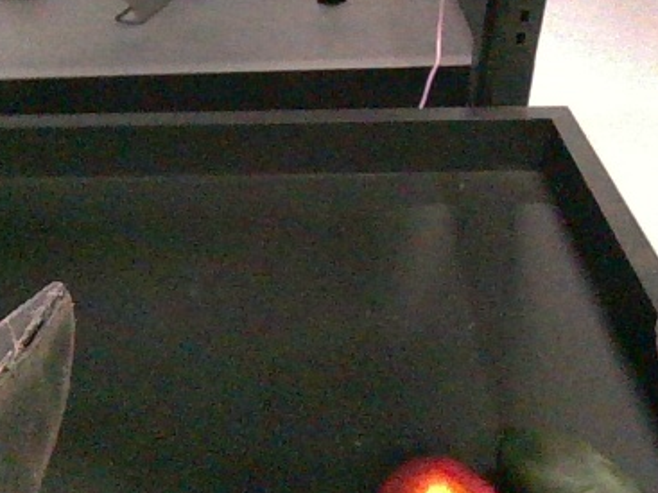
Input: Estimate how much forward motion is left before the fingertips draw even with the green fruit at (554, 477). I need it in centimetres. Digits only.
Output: 21.2
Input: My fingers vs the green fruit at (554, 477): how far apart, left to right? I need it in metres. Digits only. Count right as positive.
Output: 0.148
